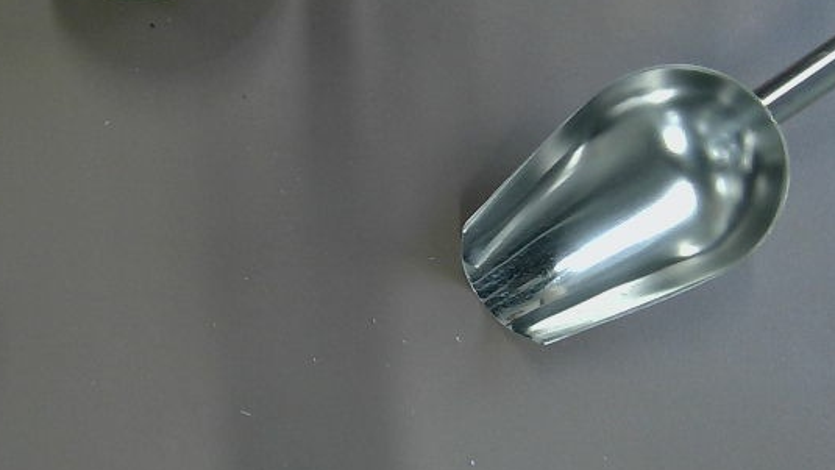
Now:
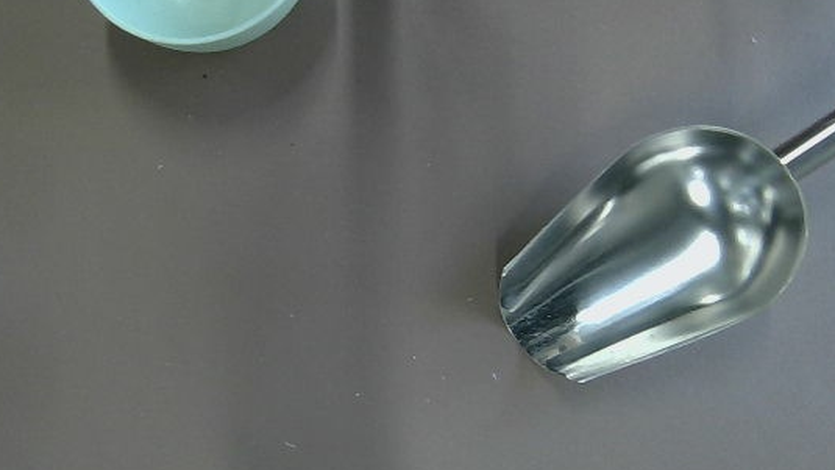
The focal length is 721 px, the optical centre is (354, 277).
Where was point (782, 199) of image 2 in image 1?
[763, 144]
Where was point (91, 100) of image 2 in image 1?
[34, 53]
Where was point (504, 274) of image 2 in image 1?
[467, 227]
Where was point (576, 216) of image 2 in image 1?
[544, 163]
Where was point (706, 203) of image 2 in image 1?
[682, 150]
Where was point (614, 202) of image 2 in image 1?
[584, 147]
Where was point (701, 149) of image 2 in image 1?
[677, 91]
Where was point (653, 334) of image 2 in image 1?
[623, 292]
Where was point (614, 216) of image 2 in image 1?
[584, 163]
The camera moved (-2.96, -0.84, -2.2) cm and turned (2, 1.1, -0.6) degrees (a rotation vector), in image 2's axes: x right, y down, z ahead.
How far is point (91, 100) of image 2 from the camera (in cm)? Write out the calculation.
Same point in image 1: (34, 53)
Lens distortion: small
Without the rotation = (34, 53) rotated by (-2, -1.1, 0.6) degrees = (23, 75)
Disparity in x = 23 - 91 = -68 px
Pixels from centre = 23 - 354 = -331 px
Depth = (focal length * move right - pixels from centre * move ahead) / disparity = (721 * (-2.96) - (-331) * (-2.2)) / (-68) = (-2134.16 - 728.2) / (-68) = -2862.36 / (-68) = 42.1 cm
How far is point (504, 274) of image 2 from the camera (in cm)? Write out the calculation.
Same point in image 1: (467, 227)
Lens distortion: small
Without the rotation = (467, 227) rotated by (-2, -1.1, 0.6) degrees = (453, 253)
Disparity in x = 453 - 504 = -51 px
Pixels from centre = 453 - 354 = 99 px
Depth = (focal length * move right - pixels from centre * move ahead) / disparity = (721 * (-2.96) - 99 * (-2.2)) / (-51) = (-2134.16 - (-217.8)) / (-51) = -1916.36 / (-51) = 37.6 cm
